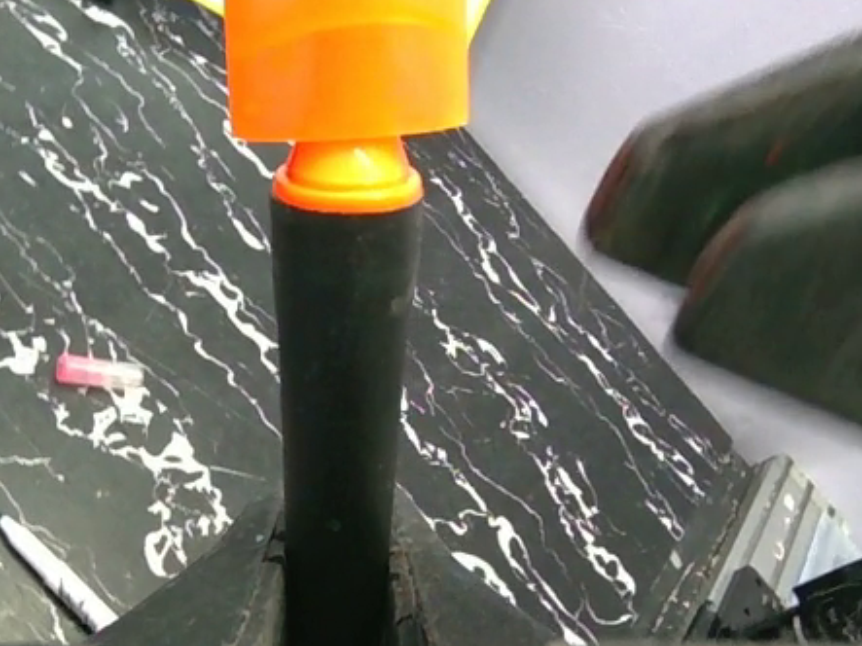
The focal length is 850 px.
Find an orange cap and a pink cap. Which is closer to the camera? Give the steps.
Orange cap: at (345, 2), depth ≈ 7.9 cm
Pink cap: at (88, 372), depth ≈ 38.9 cm
Comparison: 7.9 < 38.9
Closer to the camera: orange cap
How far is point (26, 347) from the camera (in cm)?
38.8
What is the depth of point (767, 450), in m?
0.780
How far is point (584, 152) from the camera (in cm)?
76.9
